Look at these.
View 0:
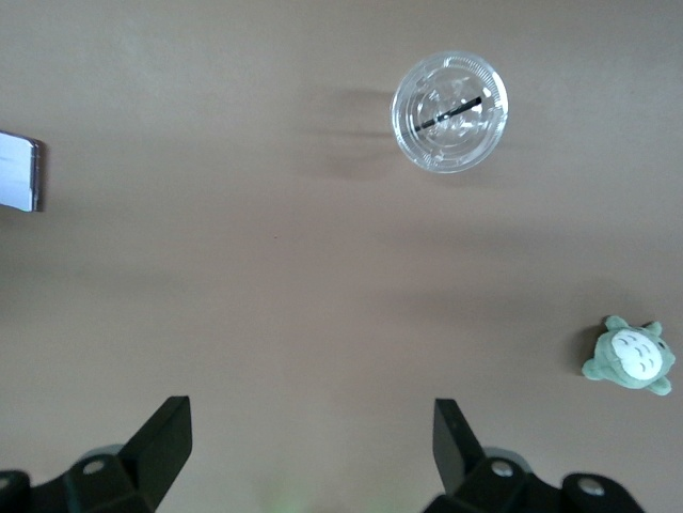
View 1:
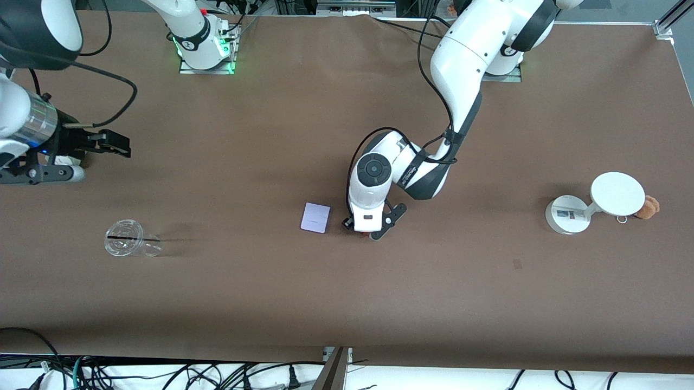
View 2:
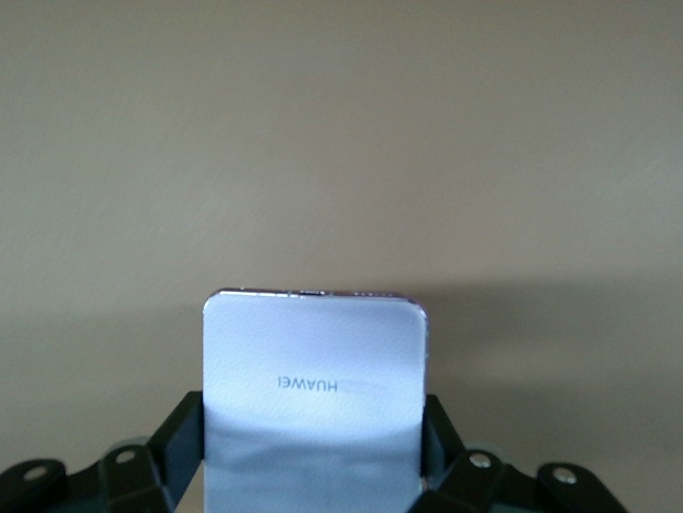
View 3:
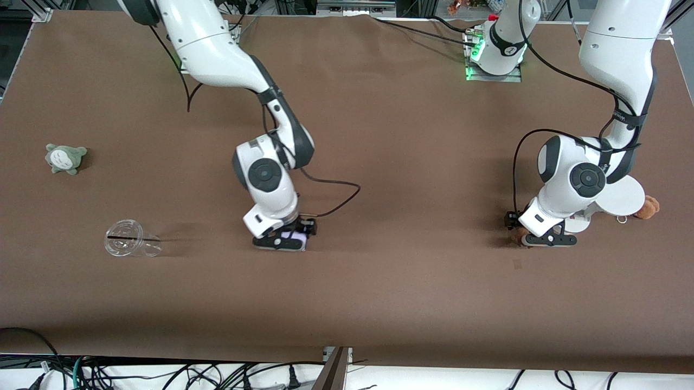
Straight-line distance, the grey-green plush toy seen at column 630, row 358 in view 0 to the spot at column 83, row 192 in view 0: 27.7 inches.
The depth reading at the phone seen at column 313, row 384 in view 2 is 5.3 inches.
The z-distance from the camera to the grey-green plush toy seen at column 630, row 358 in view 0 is 19.9 inches.
